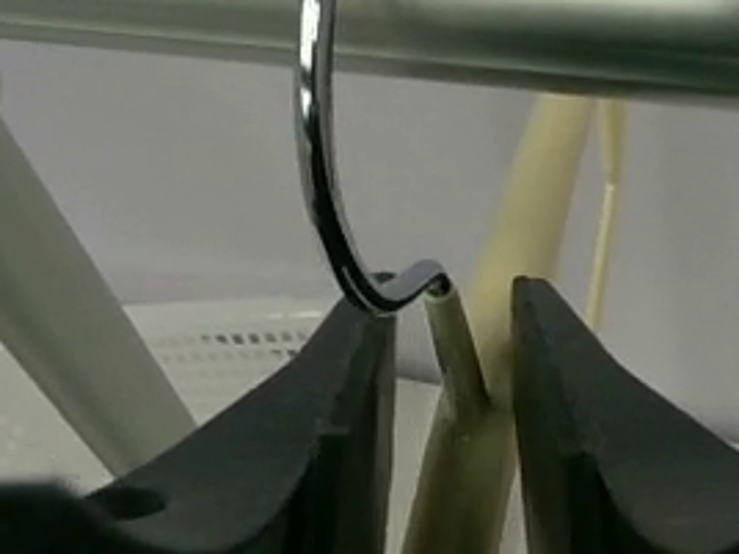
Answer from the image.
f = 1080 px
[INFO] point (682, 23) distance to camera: 3.4 in.
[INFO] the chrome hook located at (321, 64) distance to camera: 3.6 in.
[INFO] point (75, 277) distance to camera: 7.2 in.
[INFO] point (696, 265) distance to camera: 20.0 in.
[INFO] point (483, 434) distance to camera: 5.4 in.
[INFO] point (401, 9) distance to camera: 3.7 in.
